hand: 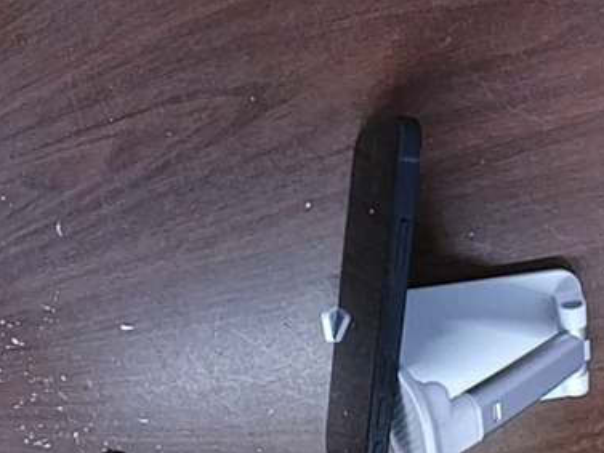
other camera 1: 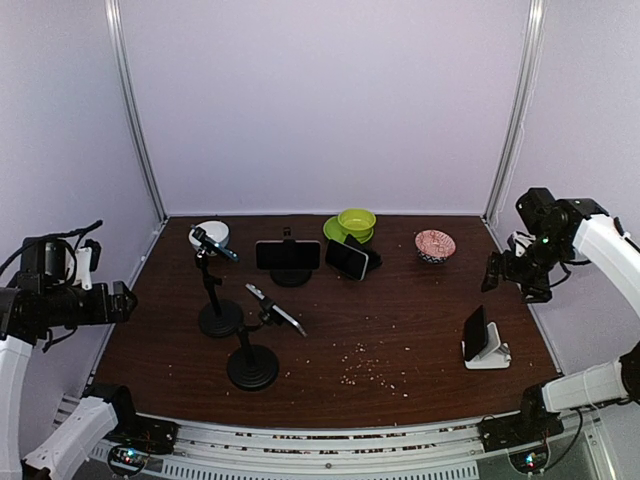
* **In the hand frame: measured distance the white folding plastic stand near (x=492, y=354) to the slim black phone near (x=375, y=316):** 90 mm
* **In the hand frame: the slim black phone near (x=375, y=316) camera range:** 179 mm
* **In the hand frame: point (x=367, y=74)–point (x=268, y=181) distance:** 67 mm
